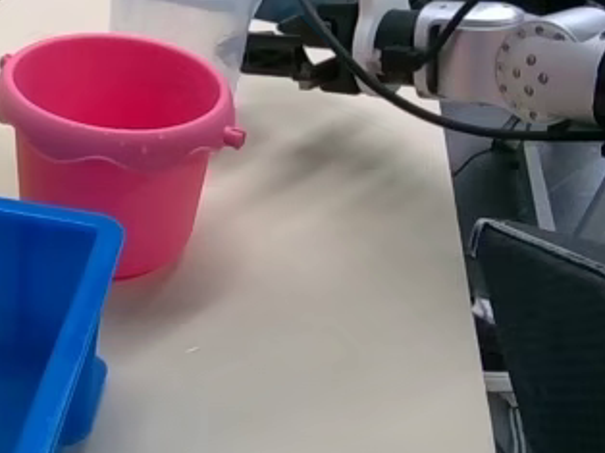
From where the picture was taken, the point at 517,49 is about 18 in away.
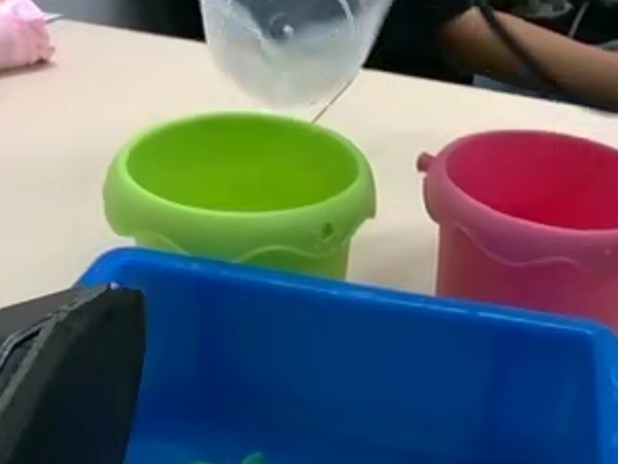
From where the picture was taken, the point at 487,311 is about 11 in away.
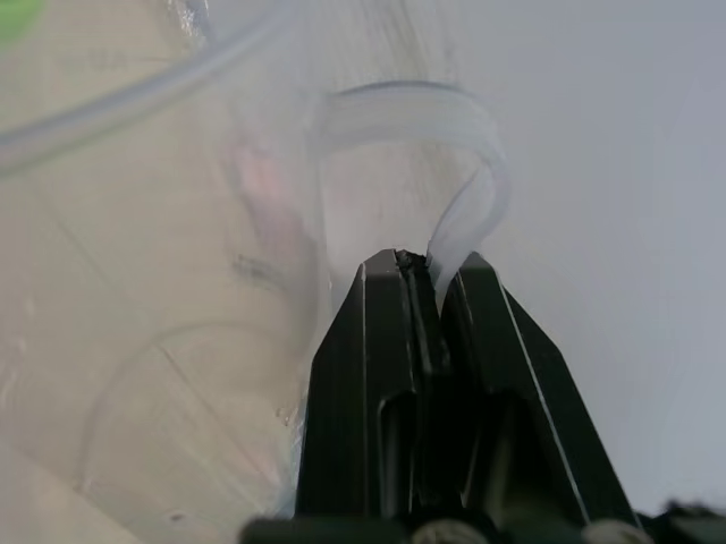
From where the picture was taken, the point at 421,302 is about 3 in away.
